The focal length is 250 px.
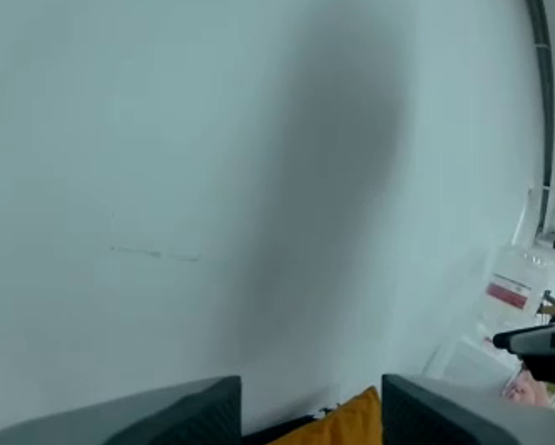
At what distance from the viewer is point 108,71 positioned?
0.660 feet

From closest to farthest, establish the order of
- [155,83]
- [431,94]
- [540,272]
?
[155,83] < [431,94] < [540,272]

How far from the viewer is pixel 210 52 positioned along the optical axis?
0.245 m

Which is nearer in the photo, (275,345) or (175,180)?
(175,180)

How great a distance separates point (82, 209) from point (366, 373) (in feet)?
2.492

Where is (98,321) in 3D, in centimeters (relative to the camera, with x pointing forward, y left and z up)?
(24.2, 20.2, -10.3)

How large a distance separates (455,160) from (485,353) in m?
0.832

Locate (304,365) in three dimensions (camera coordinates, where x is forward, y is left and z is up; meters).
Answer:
(0.457, -0.049, -0.287)

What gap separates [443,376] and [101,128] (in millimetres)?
1378

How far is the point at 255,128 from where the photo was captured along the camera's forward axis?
11.59 inches

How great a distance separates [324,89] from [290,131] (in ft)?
0.266

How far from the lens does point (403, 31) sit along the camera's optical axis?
38.1 cm

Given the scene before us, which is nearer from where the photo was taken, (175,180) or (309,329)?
(175,180)

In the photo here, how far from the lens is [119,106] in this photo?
216mm

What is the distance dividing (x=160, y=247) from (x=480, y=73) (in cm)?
95.0

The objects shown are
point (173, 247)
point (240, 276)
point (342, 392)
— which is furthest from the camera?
point (342, 392)

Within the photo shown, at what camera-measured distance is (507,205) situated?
1.161m

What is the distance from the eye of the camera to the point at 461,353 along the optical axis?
0.841m

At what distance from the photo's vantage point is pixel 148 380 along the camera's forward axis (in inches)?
11.28

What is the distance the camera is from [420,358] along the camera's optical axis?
898 mm

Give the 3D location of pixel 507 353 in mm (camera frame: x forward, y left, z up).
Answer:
(742, -995, -548)

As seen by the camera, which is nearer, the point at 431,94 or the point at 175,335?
the point at 175,335

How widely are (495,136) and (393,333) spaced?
86.0cm
